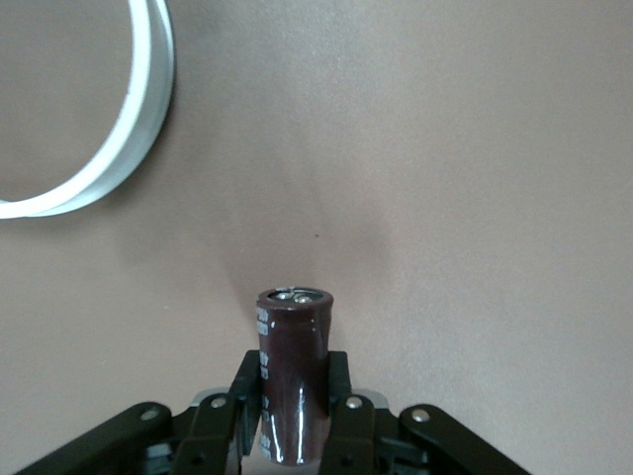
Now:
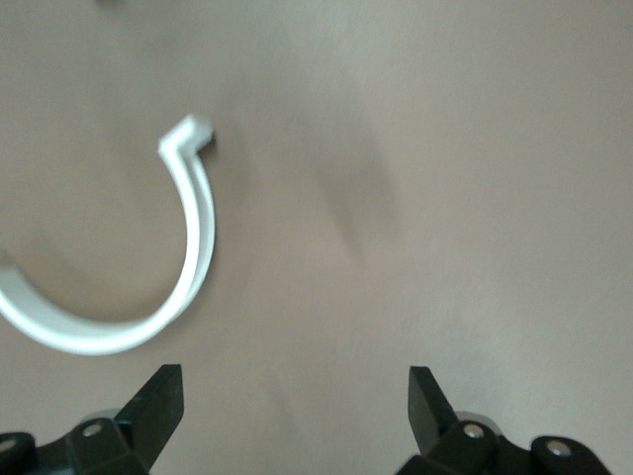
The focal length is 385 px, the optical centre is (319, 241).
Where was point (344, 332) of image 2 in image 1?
[332, 211]
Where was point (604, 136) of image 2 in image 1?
out of view
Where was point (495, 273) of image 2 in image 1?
[524, 135]
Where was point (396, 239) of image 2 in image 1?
[403, 88]
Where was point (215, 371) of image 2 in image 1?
[161, 263]
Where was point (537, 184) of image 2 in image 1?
[582, 20]
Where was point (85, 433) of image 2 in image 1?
on the gripper
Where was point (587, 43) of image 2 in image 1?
out of view
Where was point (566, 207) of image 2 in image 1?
[616, 50]
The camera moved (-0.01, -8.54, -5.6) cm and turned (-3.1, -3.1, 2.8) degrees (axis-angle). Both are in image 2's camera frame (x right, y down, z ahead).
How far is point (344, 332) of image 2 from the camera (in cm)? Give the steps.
Same point in image 1: (332, 211)
Lens distortion: small
Without the rotation = (332, 211) rotated by (3.1, 3.1, -2.8) degrees = (351, 189)
Parallax in y = 189 - 332 = -143 px
Pixels from centre = 189 - 241 = -52 px
Depth = (focal length * move down - pixels from centre * move ahead) / parallax = (385 * (-8.54) - (-52) * (-5.6)) / (-143) = (-3287.9 - 291.2) / (-143) = -3579.1 / (-143) = 25.0 cm
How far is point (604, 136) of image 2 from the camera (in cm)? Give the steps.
Same point in image 1: out of view, so can't triangulate
Depth ≈ 21.3 cm
